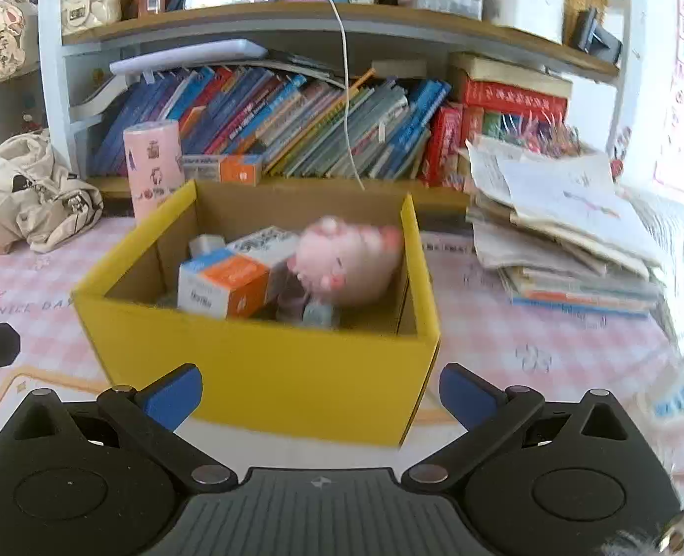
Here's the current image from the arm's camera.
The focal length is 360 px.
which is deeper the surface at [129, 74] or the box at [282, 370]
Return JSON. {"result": "surface at [129, 74]"}
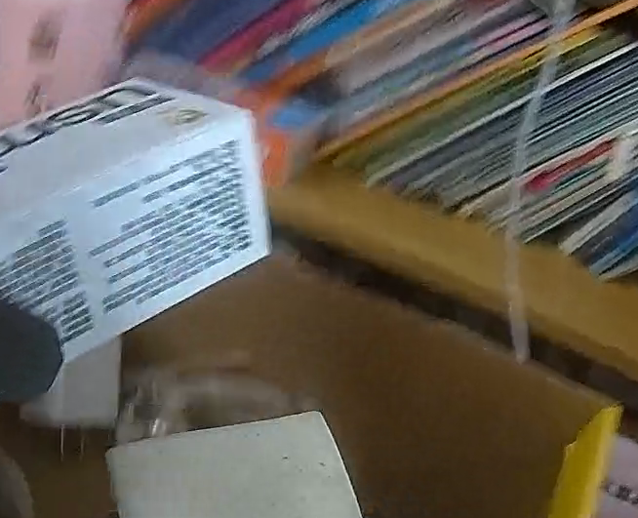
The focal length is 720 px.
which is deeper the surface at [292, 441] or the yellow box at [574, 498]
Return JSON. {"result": "yellow box at [574, 498]"}
